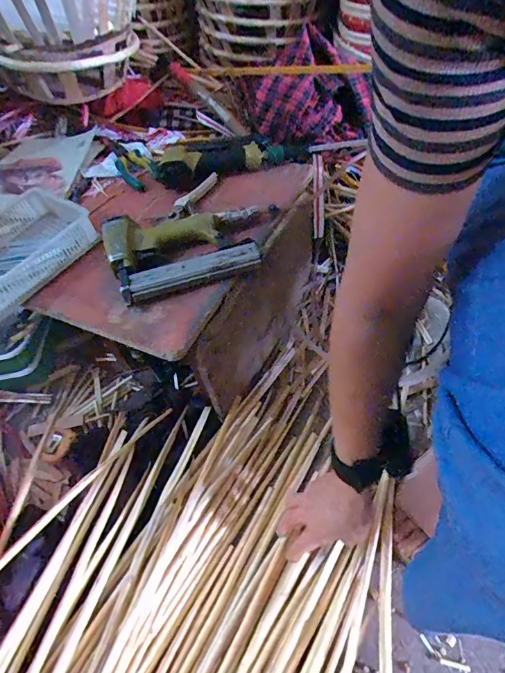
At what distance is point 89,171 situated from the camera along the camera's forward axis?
773 mm

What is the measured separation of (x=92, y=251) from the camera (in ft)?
2.034

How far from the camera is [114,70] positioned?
2.635 feet

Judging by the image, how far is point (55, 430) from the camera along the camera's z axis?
663 mm

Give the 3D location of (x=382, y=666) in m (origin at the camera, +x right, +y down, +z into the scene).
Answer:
(0.152, 0.385, 0.468)

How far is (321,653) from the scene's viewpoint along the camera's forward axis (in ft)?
1.555

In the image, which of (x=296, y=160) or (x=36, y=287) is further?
(x=296, y=160)

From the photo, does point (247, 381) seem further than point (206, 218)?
Yes

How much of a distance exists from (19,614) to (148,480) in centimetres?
20.3

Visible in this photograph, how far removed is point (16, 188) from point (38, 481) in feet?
1.741

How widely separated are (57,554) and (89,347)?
0.377m

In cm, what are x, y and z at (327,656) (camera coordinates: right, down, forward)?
(8.8, 37.6, 47.3)

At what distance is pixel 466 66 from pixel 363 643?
1.917 feet

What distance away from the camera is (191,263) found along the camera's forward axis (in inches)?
21.13

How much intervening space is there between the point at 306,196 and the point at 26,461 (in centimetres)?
64.6

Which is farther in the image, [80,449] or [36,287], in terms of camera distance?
[80,449]

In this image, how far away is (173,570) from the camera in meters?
0.524

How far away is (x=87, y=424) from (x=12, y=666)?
0.322 m

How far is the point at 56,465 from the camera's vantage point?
0.641 m

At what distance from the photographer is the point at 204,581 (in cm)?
53.6

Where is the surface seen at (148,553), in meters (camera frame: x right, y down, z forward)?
(-0.134, 0.280, 0.517)

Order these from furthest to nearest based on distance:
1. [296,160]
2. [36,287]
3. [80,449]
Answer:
1. [296,160]
2. [80,449]
3. [36,287]

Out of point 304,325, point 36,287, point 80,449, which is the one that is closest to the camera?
point 36,287
